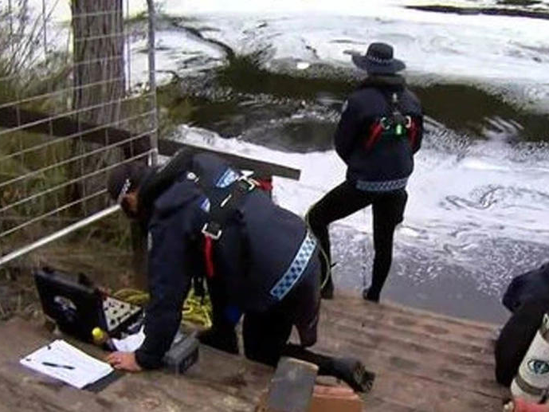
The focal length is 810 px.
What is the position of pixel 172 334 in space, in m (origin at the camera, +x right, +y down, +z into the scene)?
(-0.36, 0.45, 2.85)

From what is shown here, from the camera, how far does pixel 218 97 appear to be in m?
9.55

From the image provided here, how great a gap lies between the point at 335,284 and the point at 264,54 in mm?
6645

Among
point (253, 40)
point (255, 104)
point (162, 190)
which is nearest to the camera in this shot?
point (162, 190)

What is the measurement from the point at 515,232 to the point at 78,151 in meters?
3.49

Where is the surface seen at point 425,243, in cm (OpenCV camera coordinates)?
(115, 29, 613)

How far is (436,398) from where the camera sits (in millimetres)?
3204

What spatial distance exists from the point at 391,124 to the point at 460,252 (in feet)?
6.79

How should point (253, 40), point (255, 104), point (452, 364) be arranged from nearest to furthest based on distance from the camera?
point (452, 364) → point (255, 104) → point (253, 40)

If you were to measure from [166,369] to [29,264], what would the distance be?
1200 mm

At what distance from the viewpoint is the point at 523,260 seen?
19.4 feet

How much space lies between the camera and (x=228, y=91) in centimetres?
981

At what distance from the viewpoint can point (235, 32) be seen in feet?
41.9

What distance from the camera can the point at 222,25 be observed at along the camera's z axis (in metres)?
13.3

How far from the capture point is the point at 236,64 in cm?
1100

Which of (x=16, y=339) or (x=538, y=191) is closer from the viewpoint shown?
(x=16, y=339)

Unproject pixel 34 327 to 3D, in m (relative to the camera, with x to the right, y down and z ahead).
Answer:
(-0.96, 0.48, 3.28)

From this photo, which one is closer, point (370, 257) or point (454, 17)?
point (370, 257)

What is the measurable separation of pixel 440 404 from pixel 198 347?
97 cm

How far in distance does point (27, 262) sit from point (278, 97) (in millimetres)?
6174

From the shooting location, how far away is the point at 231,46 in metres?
11.9

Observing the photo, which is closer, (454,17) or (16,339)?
(16,339)

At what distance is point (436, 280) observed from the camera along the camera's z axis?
5.60 metres
